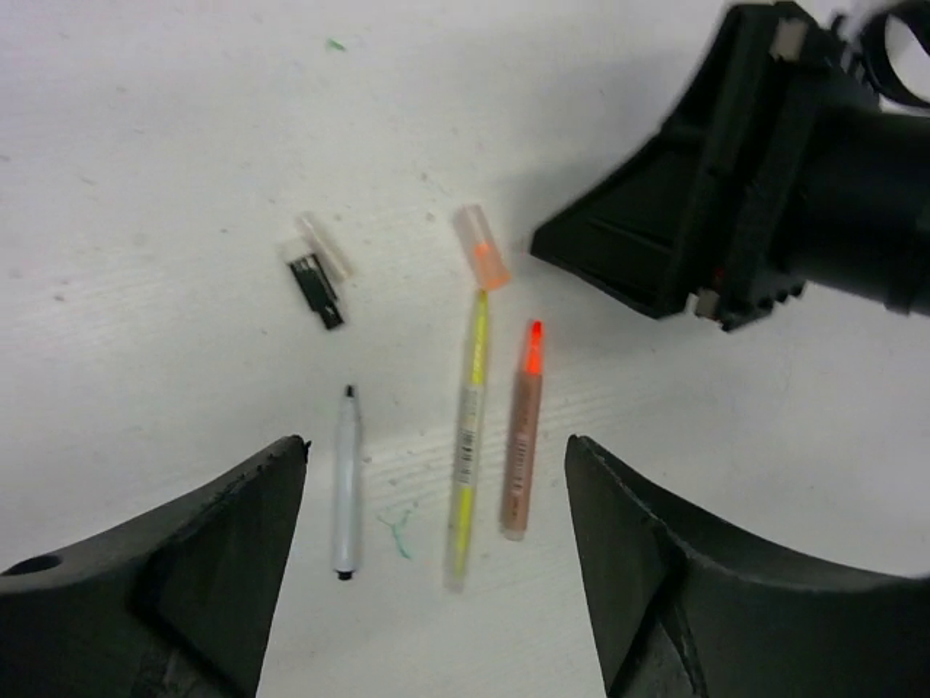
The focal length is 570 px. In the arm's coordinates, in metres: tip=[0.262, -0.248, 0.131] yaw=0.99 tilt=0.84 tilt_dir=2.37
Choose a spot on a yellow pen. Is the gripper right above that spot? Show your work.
Yellow pen: at (472, 386)
Spot straight below the gripper: (399, 401)
Offset right in the picture ~ 0.035 m
Offset up in the picture ~ 0.006 m
Picture right, in the arm's axes = (cos(yaw), sin(yaw)) = (cos(0.99), sin(0.99)) = (0.549, 0.836)
Picture up, in the arm's axes = (-sin(yaw), cos(yaw)) = (-0.836, 0.549)
Move = offset right * picture right + offset up * picture up = 0.035 * (0.549, 0.836) + 0.006 * (-0.836, 0.549) = (0.014, 0.033) m
Target = tip + move = (0.262, -0.248) + (0.014, 0.033) = (0.276, -0.215) m
Length of the move = sqrt(0.014**2 + 0.033**2) = 0.036 m
Lined up (within 0.02 m)? 0.036 >= 0.02, so no
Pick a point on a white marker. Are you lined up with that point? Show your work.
White marker: at (346, 508)
Spot straight below the gripper: (399, 401)
Offset right in the picture ~ -0.024 m
Offset up in the picture ~ -0.048 m
Picture right, in the arm's axes = (cos(yaw), sin(yaw)) = (cos(0.99), sin(0.99)) = (0.549, 0.836)
Picture up, in the arm's axes = (-sin(yaw), cos(yaw)) = (-0.836, 0.549)
Move = offset right * picture right + offset up * picture up = -0.024 * (0.549, 0.836) + (-0.048) * (-0.836, 0.549) = (0.027, -0.046) m
Target = tip + move = (0.262, -0.248) + (0.027, -0.046) = (0.289, -0.294) m
Length of the move = sqrt(0.027**2 + (-0.046)**2) = 0.053 m
Lined up (within 0.02 m)? 0.053 >= 0.02, so no
